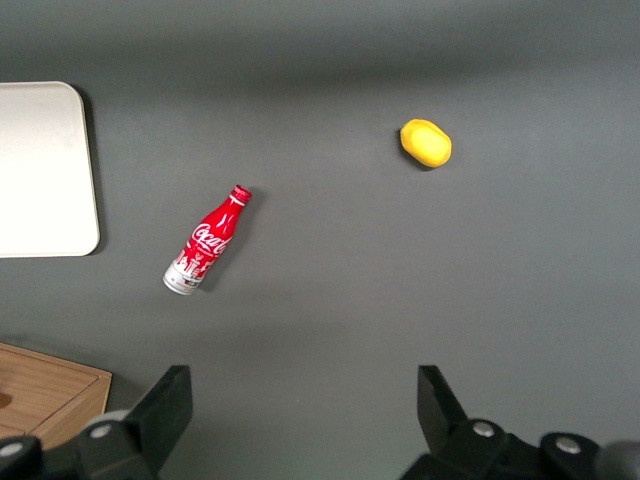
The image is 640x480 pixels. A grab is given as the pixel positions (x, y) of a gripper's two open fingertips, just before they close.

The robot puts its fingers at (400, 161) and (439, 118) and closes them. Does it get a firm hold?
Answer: Yes

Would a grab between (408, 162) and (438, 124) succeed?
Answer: Yes

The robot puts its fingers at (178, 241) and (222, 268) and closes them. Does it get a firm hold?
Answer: Yes

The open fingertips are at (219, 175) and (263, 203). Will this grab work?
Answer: No

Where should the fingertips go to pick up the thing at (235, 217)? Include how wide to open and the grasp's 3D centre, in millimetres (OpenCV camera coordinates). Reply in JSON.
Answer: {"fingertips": [[193, 224], [231, 252]], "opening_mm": 73, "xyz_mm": [-177, -3, 609]}

